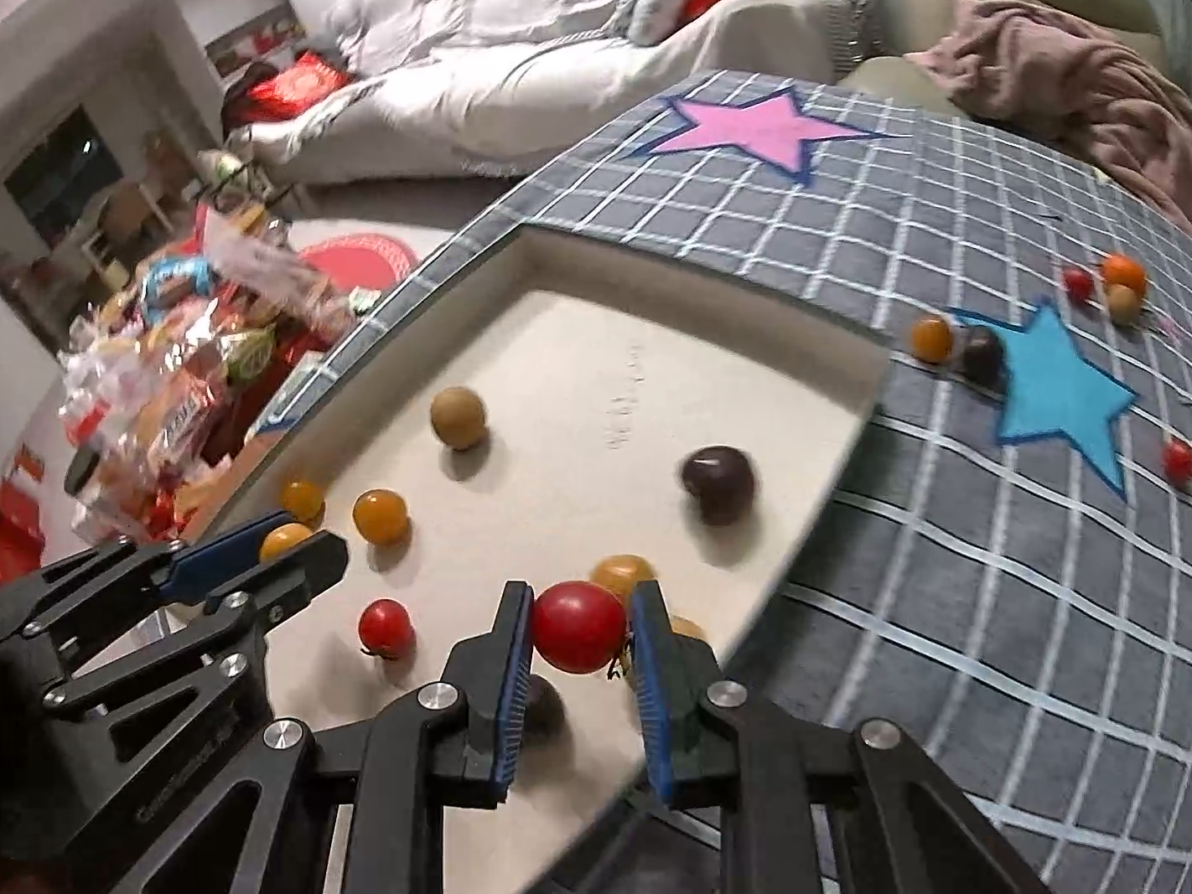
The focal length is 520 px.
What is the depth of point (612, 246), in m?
0.242
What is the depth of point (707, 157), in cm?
33.7
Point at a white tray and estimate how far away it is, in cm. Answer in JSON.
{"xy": [607, 359], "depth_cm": 23.7}
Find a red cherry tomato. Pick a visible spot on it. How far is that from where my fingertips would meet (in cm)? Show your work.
Where the fingertips would meet: at (582, 612), depth ≈ 12.9 cm
Red cherry tomato: at (579, 624), depth ≈ 11.6 cm
Forward = object depth - fingertip depth = 11.6 - 12.9 = -1.3 cm
Right of the fingertips ≈ -0.1 cm
Down from the fingertips ≈ -0.1 cm
Straight-line distance = √(forward² + right² + down²) = √((-1.3)² + (-0.1)² + (-0.1)²) = 1.3 cm
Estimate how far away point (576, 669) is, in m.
0.118
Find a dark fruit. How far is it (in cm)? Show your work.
Position in the image: (718, 473)
Edge pixels: (702, 448), (740, 517)
Apparent size = √((740 - 702)² + (517 - 448)²) = 79 px
True size ≈ 2.7 cm
Depth = focal length × true size / apparent size = 520 × 2.7 / 79 = 17.8 cm
